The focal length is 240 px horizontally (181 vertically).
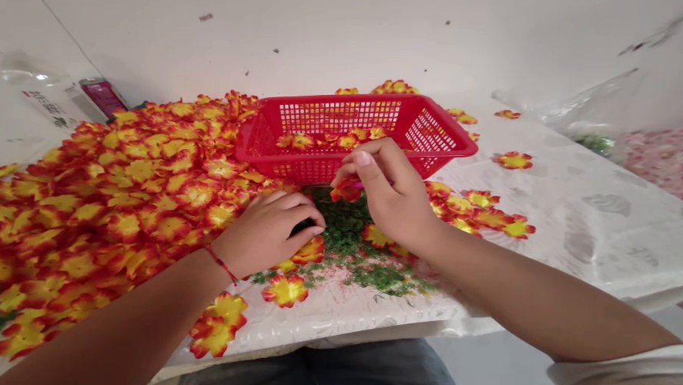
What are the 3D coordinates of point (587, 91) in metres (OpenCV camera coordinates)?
(0.775, -0.426, 0.924)

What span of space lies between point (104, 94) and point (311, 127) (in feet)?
1.557

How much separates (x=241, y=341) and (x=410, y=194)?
265 millimetres

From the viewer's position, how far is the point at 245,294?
10.41 inches

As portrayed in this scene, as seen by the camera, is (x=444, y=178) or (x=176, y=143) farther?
(x=444, y=178)

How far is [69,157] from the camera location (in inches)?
13.98

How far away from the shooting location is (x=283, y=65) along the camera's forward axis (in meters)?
0.608

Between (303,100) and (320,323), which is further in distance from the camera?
(303,100)

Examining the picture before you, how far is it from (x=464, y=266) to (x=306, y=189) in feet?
0.848

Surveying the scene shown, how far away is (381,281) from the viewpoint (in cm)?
29.3

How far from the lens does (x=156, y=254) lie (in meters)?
0.252

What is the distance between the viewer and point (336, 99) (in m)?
0.508

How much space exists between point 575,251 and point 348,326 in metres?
0.335

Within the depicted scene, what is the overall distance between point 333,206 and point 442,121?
0.259m

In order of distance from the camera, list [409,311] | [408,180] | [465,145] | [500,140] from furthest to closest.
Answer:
[500,140]
[465,145]
[409,311]
[408,180]

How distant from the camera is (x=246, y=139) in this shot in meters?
0.365

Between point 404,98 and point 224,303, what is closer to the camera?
point 224,303

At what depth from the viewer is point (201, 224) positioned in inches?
11.59

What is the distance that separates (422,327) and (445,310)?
0.199 m

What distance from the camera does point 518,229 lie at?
0.379 metres

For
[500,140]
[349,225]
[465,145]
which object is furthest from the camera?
[500,140]

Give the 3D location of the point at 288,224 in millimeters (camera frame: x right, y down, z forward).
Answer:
(-63, 50, 274)

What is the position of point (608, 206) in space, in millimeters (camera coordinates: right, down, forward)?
(420, 34, 448)
